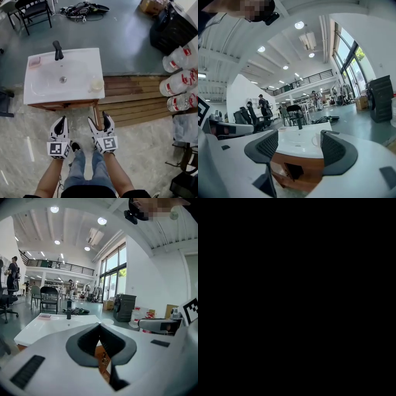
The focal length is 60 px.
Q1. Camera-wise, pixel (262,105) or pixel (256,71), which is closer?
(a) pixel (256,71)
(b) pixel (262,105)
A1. b

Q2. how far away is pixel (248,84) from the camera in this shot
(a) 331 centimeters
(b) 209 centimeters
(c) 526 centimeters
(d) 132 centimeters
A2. a

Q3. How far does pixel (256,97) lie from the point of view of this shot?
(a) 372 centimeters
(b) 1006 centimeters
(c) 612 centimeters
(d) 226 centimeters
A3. a

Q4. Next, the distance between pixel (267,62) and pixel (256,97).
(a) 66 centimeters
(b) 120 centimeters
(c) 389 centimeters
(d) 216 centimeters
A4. c

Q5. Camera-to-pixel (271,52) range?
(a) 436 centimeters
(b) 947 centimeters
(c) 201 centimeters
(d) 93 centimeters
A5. a

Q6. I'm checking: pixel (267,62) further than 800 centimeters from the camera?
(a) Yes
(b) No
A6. b

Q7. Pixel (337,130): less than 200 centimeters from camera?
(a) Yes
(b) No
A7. a

